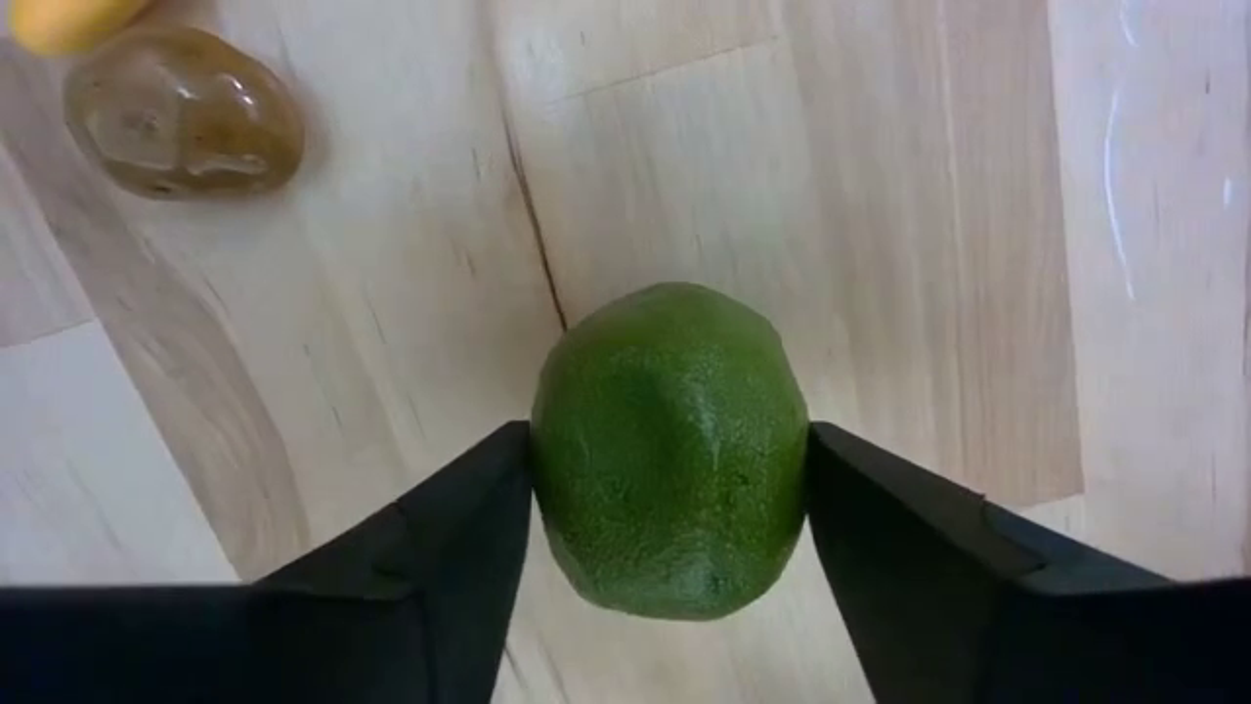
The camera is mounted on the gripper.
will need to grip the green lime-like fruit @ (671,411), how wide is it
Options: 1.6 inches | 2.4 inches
1.6 inches
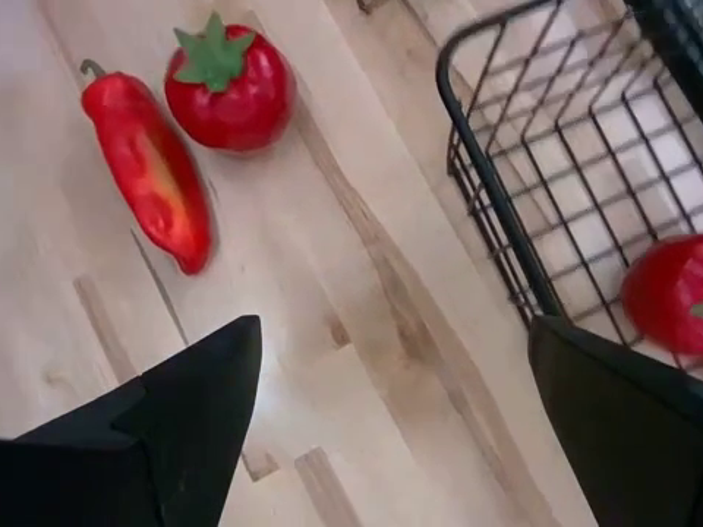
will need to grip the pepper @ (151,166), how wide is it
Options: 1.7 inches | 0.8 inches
1.7 inches
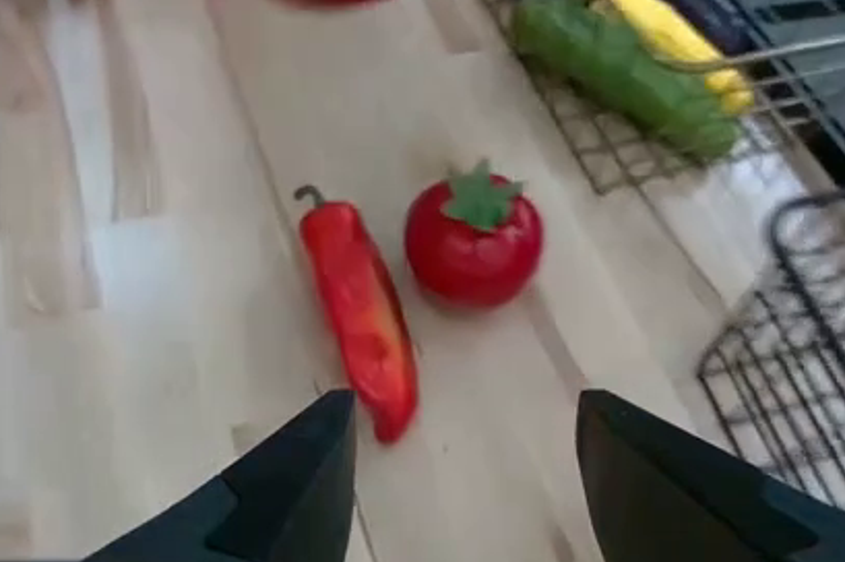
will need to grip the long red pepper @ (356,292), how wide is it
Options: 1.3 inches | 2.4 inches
1.3 inches
